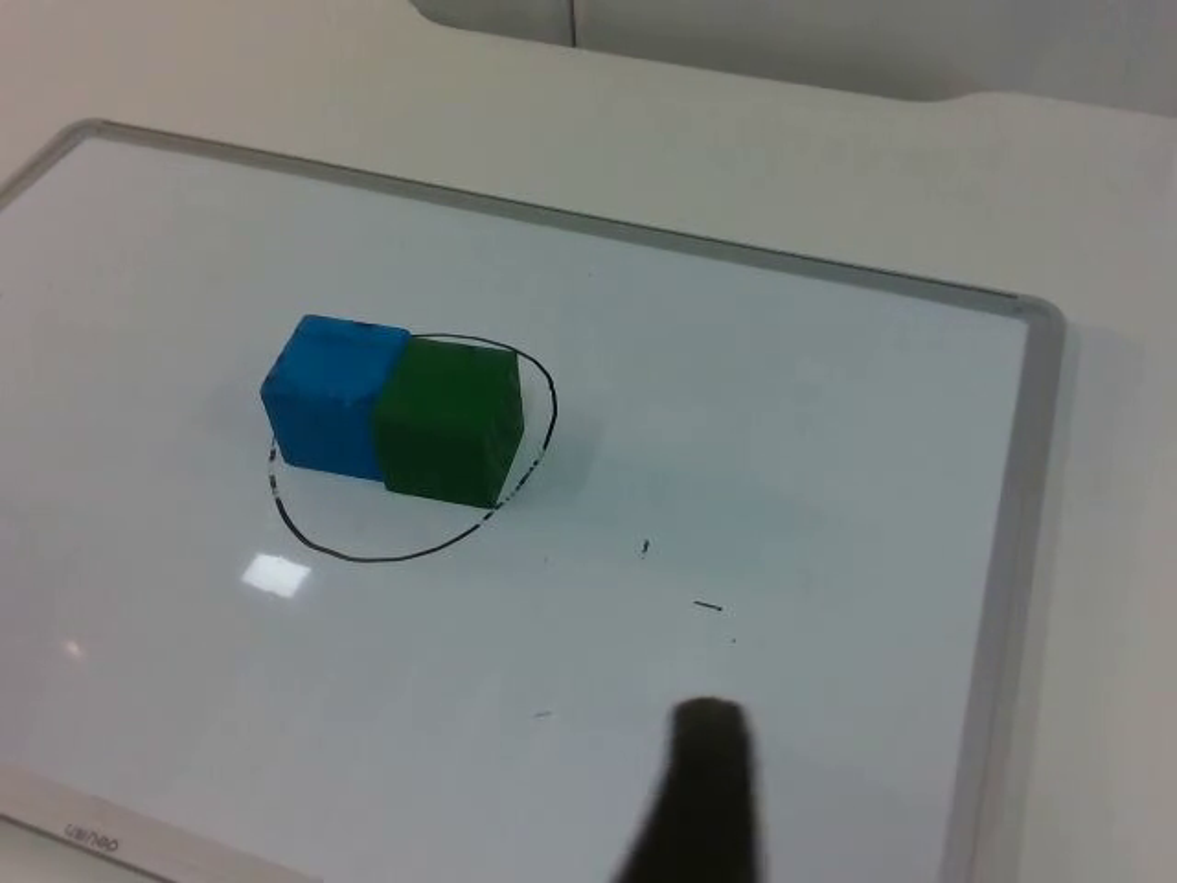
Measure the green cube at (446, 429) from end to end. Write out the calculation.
Physical span: about 6.5 cm
Edges: (435, 497), (460, 345)
Apparent span = sqrt((460 - 435)^2 + (497 - 345)^2) = 154 px
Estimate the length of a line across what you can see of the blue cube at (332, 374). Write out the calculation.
Physical span: about 6.4 cm
Edges: (315, 467), (343, 321)
Apparent span = sqrt((343 - 315)^2 + (467 - 321)^2) = 149 px
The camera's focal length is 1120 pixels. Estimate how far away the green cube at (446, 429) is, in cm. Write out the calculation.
Distance from the camera = focal length * physical span / apparent span = 1120 * 6.5 / 154 = 47.3 cm
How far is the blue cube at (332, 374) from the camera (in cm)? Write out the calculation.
Distance from the camera = focal length * physical span / apparent span = 1120 * 6.4 / 149 = 48.1 cm
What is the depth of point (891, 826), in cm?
37.4
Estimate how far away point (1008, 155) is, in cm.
64.7
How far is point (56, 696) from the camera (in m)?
0.418
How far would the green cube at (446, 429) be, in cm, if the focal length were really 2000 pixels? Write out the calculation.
Distance from the camera = focal length * physical span / apparent span = 2000 * 6.5 / 154 = 84.4 cm
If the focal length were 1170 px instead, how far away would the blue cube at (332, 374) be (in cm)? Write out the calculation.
Distance from the camera = focal length * physical span / apparent span = 1170 * 6.4 / 149 = 50.3 cm
